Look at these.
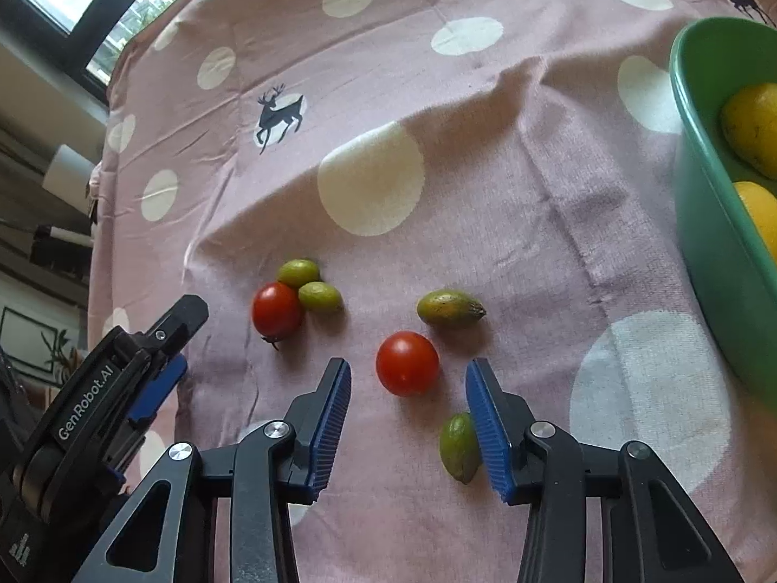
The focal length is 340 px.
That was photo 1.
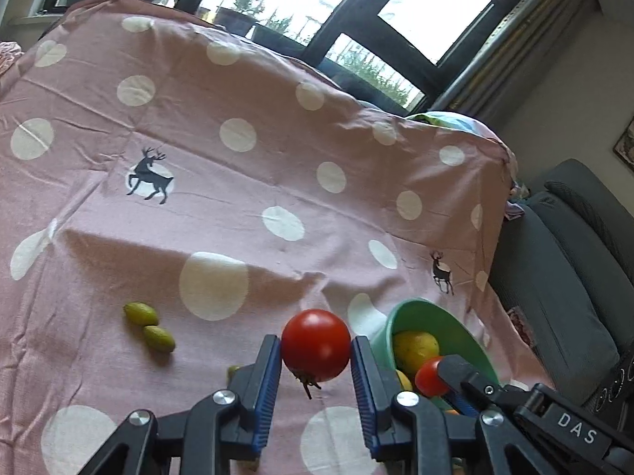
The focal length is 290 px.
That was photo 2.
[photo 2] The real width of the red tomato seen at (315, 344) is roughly 0.03 meters.
